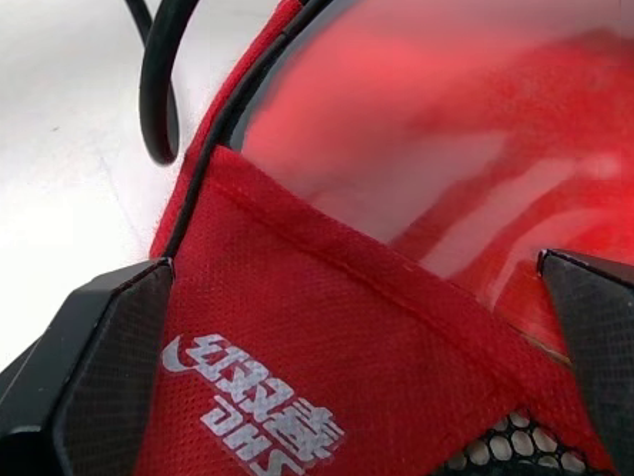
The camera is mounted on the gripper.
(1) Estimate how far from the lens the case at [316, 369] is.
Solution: Around 4.0 inches.
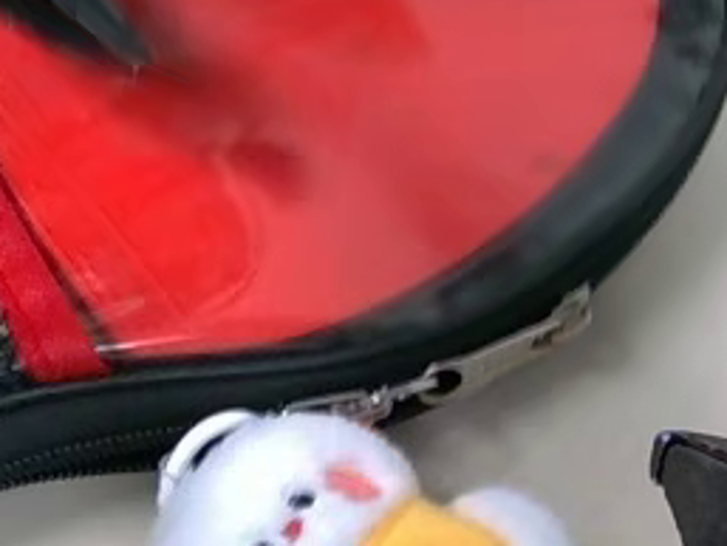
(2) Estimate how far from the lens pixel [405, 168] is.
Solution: Around 7.9 inches.
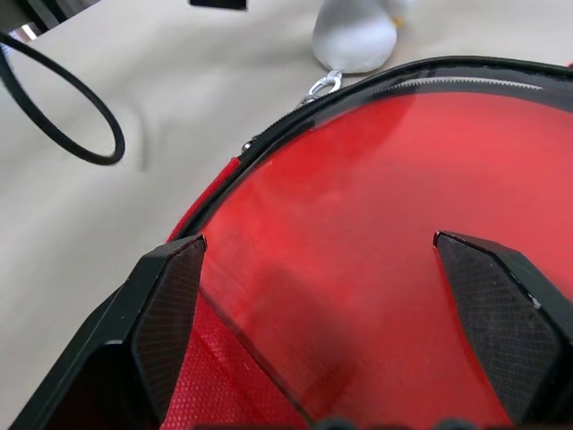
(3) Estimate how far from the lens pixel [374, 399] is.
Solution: Around 3.6 inches.
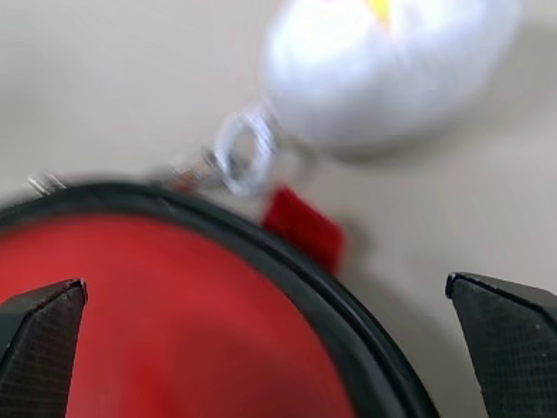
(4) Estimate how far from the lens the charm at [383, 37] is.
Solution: Around 5.7 inches.
